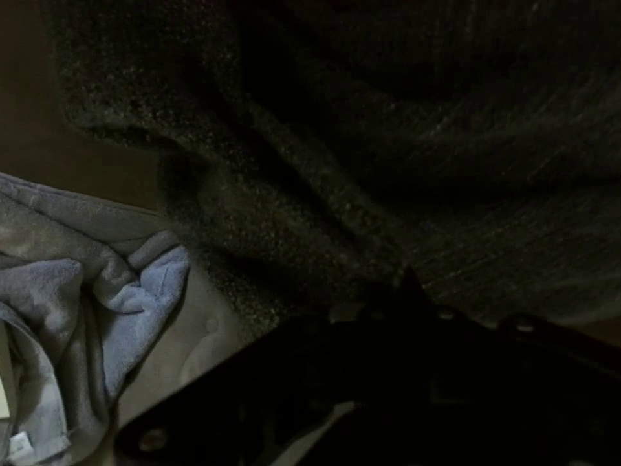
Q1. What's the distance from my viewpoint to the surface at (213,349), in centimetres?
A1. That's 61.8 centimetres.

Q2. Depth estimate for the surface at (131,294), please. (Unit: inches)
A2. Its depth is about 25.6 inches.

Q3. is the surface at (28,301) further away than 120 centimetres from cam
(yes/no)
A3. no

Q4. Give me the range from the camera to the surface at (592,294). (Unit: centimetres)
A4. The camera is 28.3 centimetres from the surface at (592,294).

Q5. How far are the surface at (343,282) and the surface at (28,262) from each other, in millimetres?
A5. Roughly 582 millimetres in a straight line.

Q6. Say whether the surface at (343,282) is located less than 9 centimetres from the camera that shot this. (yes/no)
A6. no

